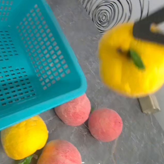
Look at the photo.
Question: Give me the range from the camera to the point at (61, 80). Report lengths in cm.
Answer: 36.4 centimeters.

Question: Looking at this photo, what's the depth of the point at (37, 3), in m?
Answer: 0.371 meters.

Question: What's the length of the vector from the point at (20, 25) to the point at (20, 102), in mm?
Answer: 178 millimeters.

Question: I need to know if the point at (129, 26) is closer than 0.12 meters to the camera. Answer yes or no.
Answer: No.

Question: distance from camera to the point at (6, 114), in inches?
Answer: 8.2 inches.

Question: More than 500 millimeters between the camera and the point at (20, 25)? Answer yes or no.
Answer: No.

